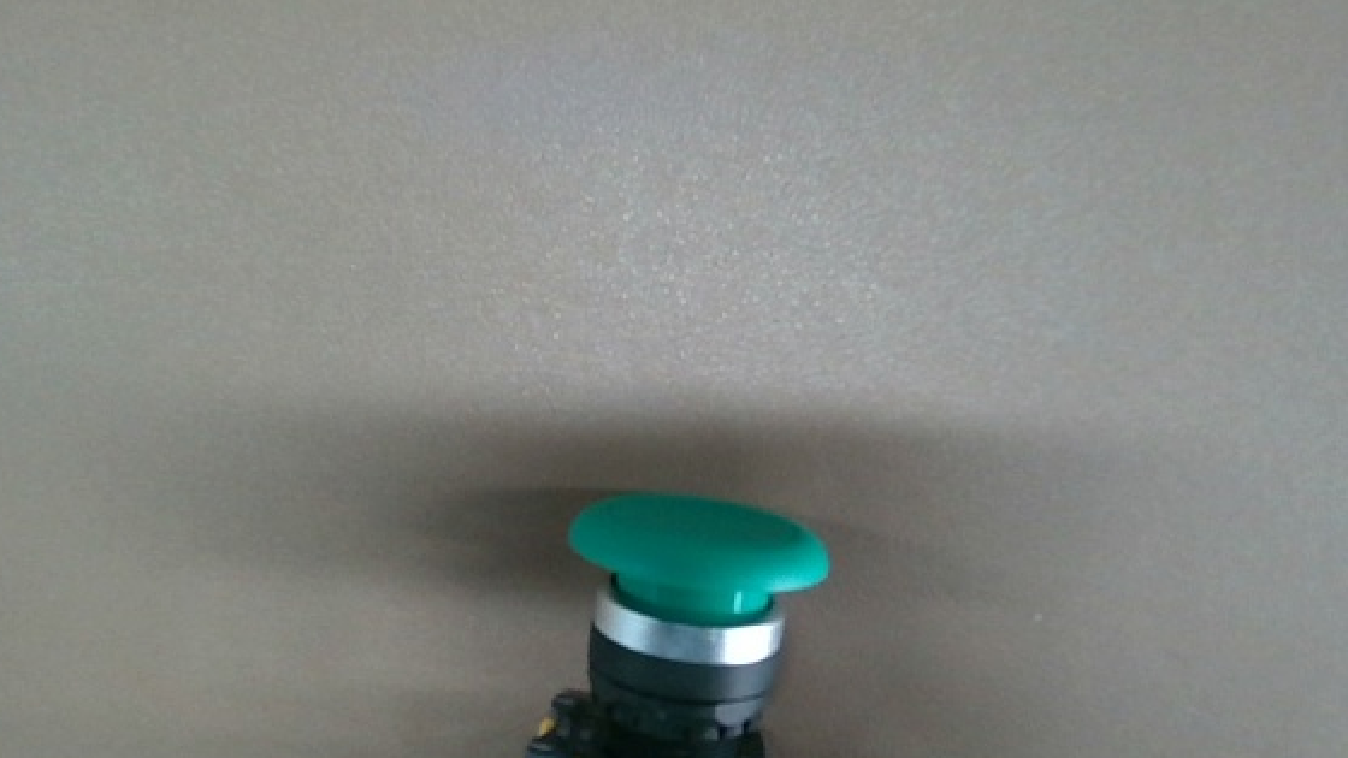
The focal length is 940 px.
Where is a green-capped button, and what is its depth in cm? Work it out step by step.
Pixel: (692, 561)
Endpoints: (575, 546), (826, 574)
Apparent size = sqrt((826 - 575)^2 + (574 - 546)^2) = 253 px
Actual size: about 3.7 cm
Depth = focal length * actual size / apparent size = 940 * 3.7 / 253 = 13.7 cm
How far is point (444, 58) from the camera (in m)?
0.15
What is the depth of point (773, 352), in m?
0.15
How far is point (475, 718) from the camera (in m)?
0.17
